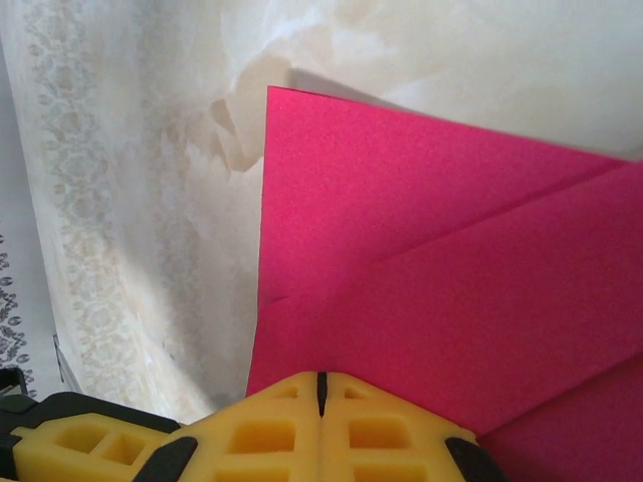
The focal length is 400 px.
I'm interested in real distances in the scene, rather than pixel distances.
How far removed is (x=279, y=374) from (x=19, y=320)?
60.9 cm

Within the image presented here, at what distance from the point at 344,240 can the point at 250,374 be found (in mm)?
60

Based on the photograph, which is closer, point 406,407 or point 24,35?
point 406,407

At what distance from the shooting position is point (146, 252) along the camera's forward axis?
0.18 meters

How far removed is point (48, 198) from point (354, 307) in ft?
1.35

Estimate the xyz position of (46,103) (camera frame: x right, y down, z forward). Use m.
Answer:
(-0.217, -0.112, 0.309)

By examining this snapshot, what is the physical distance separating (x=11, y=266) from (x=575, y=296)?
0.66 meters

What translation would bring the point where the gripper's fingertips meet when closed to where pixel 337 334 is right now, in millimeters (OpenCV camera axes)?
(3, -16, -7)

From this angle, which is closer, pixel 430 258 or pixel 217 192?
pixel 430 258

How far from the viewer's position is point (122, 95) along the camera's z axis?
17.3cm

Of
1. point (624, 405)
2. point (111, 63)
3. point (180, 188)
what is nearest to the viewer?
point (624, 405)

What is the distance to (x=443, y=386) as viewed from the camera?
0.07m

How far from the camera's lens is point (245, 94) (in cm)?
10.2

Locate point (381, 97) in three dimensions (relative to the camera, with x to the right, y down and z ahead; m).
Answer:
(0.011, -0.026, 0.070)

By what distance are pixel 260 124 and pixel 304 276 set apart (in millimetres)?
40

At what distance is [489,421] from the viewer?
0.208ft

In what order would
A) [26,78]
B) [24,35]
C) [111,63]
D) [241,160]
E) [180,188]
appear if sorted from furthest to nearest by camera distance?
[26,78]
[24,35]
[111,63]
[180,188]
[241,160]

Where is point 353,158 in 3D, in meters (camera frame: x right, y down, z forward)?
(0.006, -0.016, 0.075)

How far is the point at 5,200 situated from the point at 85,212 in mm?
347

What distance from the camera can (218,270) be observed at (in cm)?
13.1

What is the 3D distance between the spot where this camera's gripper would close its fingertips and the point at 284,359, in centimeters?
1.5

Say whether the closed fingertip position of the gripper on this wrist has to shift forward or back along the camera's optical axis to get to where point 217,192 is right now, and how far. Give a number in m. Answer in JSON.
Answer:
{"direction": "forward", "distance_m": 0.029}

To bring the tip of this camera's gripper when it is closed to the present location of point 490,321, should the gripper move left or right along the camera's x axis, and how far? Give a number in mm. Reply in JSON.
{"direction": "right", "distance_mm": 25}

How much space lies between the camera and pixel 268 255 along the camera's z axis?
0.10m

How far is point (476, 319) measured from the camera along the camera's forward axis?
62 mm

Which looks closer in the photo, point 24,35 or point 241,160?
point 241,160

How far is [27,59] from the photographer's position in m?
0.34
